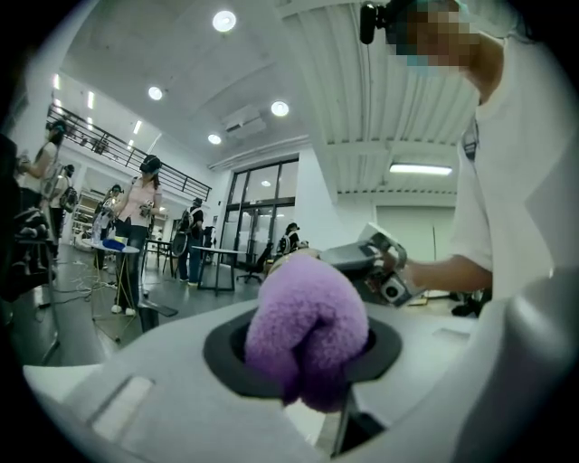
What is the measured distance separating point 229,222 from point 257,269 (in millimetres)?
3239

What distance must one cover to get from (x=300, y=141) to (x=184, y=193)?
5.238 m

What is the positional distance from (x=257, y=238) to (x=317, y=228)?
8.047ft

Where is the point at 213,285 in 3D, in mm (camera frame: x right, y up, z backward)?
(-1729, -1183, -2413)

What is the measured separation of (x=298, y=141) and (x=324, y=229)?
332.6cm

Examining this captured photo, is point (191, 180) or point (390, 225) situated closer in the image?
point (390, 225)

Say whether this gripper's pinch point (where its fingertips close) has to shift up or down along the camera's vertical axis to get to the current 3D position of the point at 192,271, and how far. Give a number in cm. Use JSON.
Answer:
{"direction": "down", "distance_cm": 81.3}

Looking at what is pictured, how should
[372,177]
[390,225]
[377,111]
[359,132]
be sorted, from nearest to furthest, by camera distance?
[377,111] → [359,132] → [372,177] → [390,225]

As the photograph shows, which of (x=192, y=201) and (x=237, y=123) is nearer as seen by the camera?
(x=237, y=123)

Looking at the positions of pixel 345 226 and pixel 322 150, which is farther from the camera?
pixel 345 226

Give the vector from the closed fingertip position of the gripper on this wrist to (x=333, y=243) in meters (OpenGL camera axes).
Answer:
(1.022, -0.402, -3.696)

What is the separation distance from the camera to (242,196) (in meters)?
5.770

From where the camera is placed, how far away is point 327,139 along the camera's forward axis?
2.034 metres

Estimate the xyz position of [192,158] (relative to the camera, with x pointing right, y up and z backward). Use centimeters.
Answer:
(-496.4, 327.5, -508.6)

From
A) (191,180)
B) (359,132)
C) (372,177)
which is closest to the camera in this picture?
(359,132)

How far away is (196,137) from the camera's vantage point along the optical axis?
466.0 centimetres

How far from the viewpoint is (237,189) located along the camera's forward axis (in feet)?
19.867

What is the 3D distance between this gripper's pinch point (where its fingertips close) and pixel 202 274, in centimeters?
278.5

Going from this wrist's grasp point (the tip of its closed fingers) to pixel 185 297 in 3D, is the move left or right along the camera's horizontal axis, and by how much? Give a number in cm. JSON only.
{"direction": "left", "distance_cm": 166.6}

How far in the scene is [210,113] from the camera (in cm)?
376.8

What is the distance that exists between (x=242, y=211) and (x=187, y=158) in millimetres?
3695

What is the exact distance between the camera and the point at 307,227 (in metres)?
4.147

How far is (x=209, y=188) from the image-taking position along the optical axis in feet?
19.772

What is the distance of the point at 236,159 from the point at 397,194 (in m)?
6.427

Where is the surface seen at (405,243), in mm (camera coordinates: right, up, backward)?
(3050, -450, -3237)

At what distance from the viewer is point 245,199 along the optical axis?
575.0cm

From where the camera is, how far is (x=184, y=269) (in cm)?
233.9
